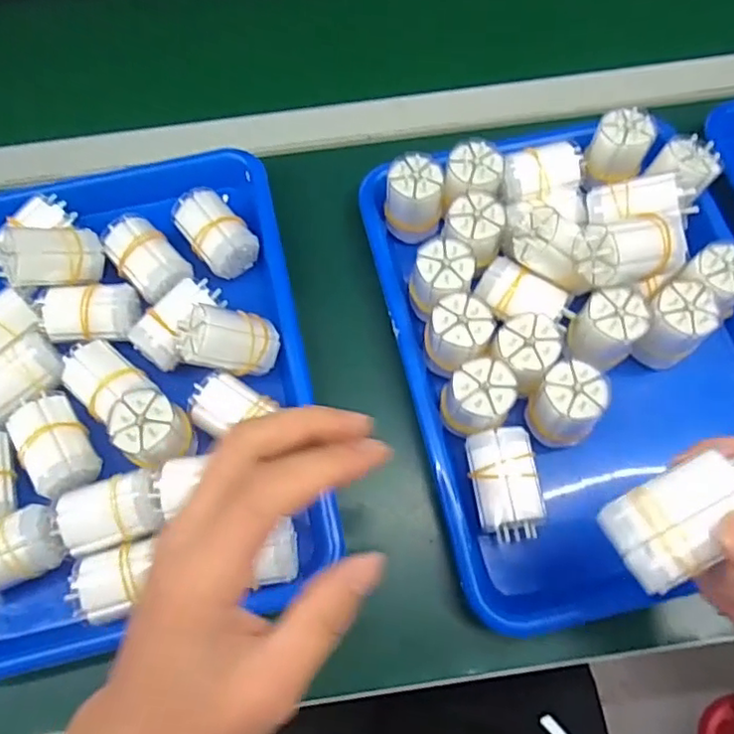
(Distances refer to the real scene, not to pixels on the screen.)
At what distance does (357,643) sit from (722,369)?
308 millimetres

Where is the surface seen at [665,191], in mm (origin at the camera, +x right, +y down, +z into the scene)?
(193, -114, 396)

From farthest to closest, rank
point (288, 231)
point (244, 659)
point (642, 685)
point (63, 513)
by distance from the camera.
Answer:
1. point (642, 685)
2. point (288, 231)
3. point (63, 513)
4. point (244, 659)

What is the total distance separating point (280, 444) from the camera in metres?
0.233

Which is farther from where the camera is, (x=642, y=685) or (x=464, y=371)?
(x=642, y=685)

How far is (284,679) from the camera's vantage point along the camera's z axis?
0.725 ft

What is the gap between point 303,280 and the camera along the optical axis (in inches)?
18.73

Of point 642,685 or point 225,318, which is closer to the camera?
point 225,318

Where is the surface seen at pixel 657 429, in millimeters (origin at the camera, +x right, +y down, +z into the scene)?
(207, 44, 444)

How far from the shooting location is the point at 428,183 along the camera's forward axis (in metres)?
0.412

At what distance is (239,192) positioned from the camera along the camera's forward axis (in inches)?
18.58

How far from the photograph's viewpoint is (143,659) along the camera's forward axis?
8.81 inches

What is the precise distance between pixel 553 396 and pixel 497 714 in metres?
0.291

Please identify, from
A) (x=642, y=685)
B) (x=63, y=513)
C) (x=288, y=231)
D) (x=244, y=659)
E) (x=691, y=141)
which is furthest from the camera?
(x=642, y=685)

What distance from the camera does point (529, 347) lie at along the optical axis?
1.218 feet

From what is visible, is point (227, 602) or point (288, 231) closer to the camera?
point (227, 602)

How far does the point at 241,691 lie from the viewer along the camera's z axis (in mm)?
212

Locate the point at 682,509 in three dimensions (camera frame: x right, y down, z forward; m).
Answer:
(0.124, 0.056, 0.245)

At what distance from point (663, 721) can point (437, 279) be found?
0.918 m

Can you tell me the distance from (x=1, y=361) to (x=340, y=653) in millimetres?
288

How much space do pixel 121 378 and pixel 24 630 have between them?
16.4 centimetres

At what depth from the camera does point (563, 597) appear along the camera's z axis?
38.0cm

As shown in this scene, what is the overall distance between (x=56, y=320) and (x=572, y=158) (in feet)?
1.253
